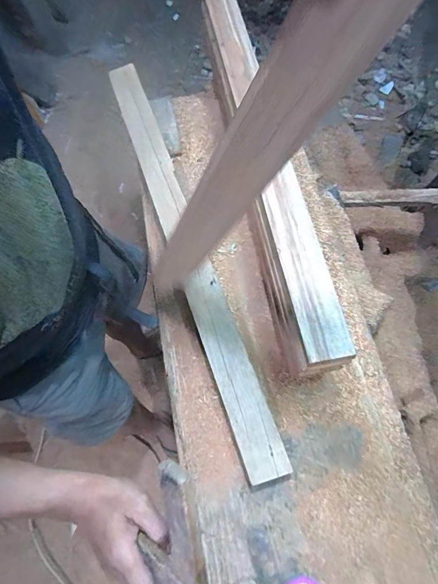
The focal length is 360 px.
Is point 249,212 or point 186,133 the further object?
point 186,133

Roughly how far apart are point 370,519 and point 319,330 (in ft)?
1.101

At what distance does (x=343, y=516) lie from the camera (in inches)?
24.53

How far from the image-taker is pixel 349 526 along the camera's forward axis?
2.032ft

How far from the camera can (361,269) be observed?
1023mm

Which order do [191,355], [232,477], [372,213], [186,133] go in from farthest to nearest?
1. [372,213]
2. [186,133]
3. [191,355]
4. [232,477]

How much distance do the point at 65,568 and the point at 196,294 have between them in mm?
1072

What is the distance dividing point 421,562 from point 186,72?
79.53 inches

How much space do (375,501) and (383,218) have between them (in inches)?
36.15

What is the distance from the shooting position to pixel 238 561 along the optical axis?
1.983 ft

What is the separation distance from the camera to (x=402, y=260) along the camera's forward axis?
1274mm

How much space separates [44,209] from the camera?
322 millimetres

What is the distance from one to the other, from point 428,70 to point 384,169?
68.2 centimetres

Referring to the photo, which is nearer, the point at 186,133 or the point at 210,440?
the point at 210,440

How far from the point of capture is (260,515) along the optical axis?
632 mm

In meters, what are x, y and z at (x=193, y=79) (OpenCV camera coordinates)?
(-0.129, -1.056, 1.765)

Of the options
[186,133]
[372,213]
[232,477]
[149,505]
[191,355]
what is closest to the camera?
[149,505]

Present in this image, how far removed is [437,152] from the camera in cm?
177.5

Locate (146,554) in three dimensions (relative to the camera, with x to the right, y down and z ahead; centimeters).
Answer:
(-7.5, 26.8, 36.7)

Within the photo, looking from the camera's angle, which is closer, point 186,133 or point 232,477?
point 232,477

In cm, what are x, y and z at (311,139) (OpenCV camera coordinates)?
(35.1, -58.6, 138.8)

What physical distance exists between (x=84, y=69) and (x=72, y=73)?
63mm

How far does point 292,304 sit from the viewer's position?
607 mm
